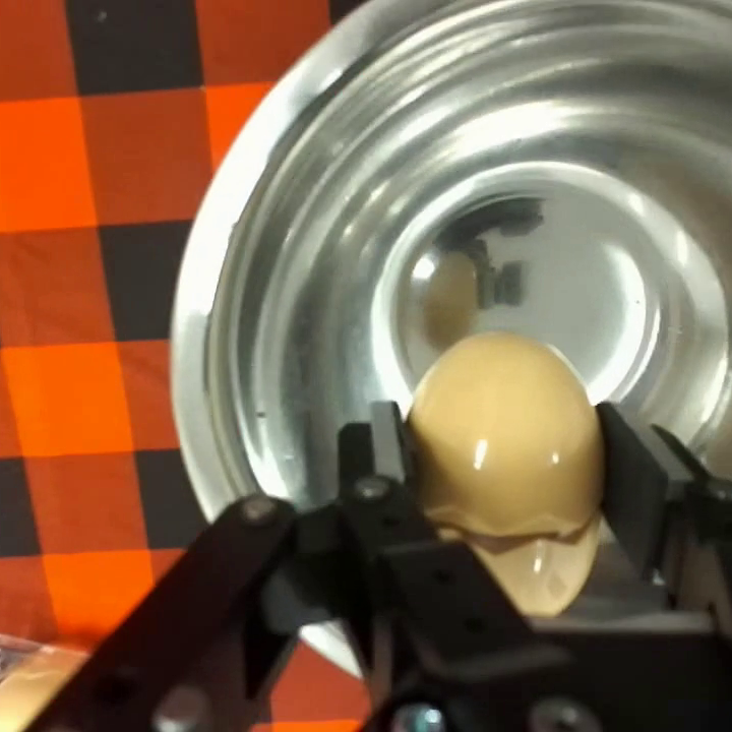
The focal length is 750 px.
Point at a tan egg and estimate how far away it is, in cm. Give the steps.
Pixel: (505, 430)
Endpoints: (504, 332), (508, 534)
Size in the image = √((508 − 504)² + (534 − 332)²) = 202 px
Physical size ≈ 4.4 cm
Distance = focal length × physical size / size in the image = 750 × 4.4 / 202 = 16.3 cm
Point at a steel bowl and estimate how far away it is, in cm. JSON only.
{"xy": [672, 184], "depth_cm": 21.9}
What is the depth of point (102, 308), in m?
0.26
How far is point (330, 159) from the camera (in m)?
0.20
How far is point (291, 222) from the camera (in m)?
0.20
